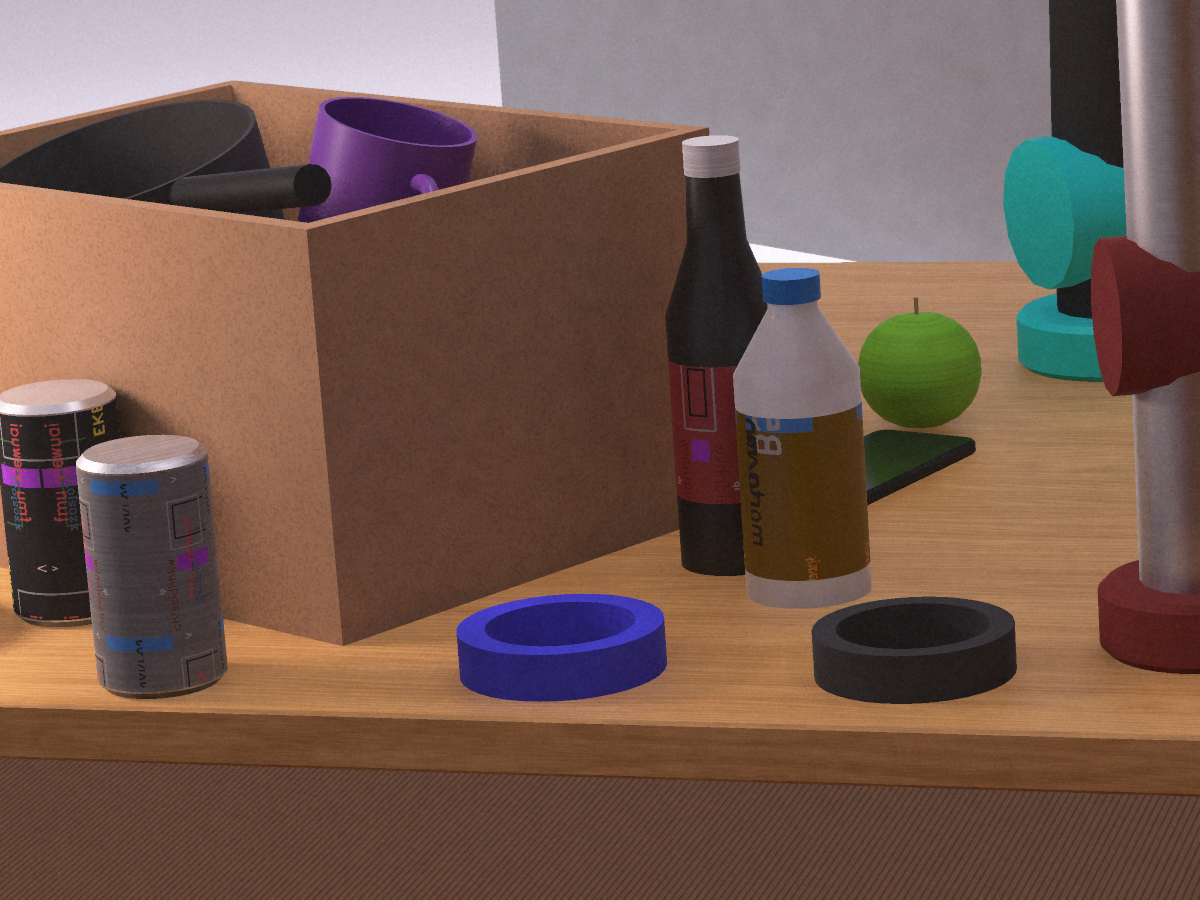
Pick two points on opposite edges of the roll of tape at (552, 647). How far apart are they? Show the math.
Real size ~ 10.3 cm
Endpoints: (458, 655), (665, 639)
Size in the image = sqrt((665 - 458)**2 + (655 - 639)**2) = 208 px
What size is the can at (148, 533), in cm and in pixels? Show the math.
Real size ~ 13.2 cm
Endpoints: (139, 436), (165, 697)
Size in the image = sqrt((165 - 139)**2 + (697 - 436)**2) = 262 px
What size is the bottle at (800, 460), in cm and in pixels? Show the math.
Real size ~ 17.6 cm
Endpoints: (790, 268), (809, 607)
Size in the image = sqrt((809 - 790)**2 + (607 - 268)**2) = 340 px
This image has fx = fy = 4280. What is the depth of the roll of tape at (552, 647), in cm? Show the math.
Distance from the camera = focal length * real size / size in the image = 4280 * 10.3 / 208 = 211.9 cm
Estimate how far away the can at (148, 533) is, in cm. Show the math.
Distance from the camera = focal length * real size / size in the image = 4280 * 13.2 / 262 = 215.6 cm
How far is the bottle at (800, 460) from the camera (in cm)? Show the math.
Distance from the camera = focal length * real size / size in the image = 4280 * 17.6 / 340 = 221.6 cm
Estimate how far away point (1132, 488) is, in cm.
240.9
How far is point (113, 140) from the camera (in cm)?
251.4
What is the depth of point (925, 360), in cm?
253.6
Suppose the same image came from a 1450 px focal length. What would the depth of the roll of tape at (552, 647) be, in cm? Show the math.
Distance from the camera = focal length * real size / size in the image = 1450 * 10.3 / 208 = 71.8 cm
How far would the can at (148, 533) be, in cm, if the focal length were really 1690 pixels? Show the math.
Distance from the camera = focal length * real size / size in the image = 1690 * 13.2 / 262 = 85.1 cm
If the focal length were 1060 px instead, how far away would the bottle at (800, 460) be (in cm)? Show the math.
Distance from the camera = focal length * real size / size in the image = 1060 * 17.6 / 340 = 54.9 cm
